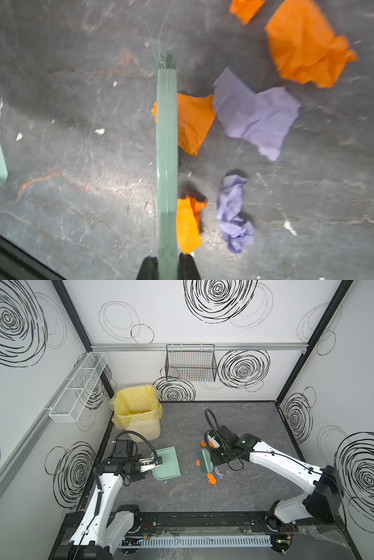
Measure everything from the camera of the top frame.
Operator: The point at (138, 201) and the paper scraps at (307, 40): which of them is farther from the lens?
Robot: The point at (138, 201).
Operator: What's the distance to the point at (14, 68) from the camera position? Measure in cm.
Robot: 25.6 cm.
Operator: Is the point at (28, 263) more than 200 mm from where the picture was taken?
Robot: Yes.
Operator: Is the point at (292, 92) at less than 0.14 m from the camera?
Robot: No.
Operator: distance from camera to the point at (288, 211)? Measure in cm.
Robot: 22.3 cm.
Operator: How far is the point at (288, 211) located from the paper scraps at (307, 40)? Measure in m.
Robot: 0.147 m.
